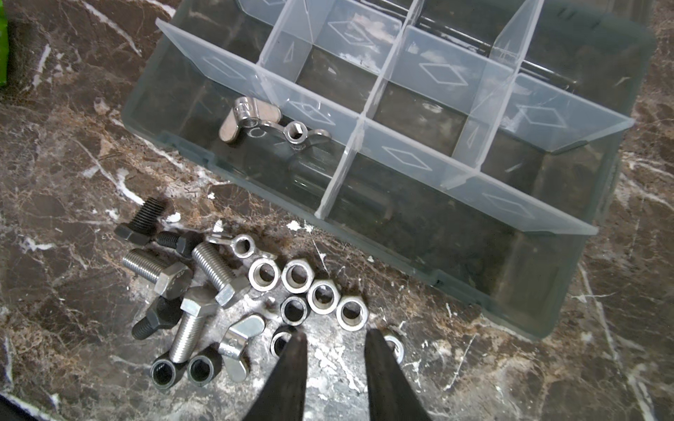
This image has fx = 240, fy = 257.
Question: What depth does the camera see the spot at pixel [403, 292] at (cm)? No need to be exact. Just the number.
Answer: 19

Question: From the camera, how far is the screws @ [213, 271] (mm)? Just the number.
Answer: 178

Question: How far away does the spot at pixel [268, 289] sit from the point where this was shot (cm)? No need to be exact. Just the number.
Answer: 18

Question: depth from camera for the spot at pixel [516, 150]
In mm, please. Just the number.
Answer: 193

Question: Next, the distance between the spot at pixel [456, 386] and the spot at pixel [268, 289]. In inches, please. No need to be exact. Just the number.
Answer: 6

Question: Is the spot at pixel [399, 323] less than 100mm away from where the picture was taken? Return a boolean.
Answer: false

